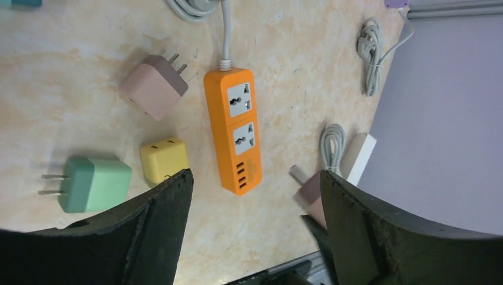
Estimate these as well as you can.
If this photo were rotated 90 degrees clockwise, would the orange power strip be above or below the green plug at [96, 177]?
below
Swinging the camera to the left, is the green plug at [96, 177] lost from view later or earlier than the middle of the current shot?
later
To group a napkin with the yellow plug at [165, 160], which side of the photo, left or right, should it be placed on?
left
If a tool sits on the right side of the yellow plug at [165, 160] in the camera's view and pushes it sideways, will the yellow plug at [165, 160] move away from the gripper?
yes
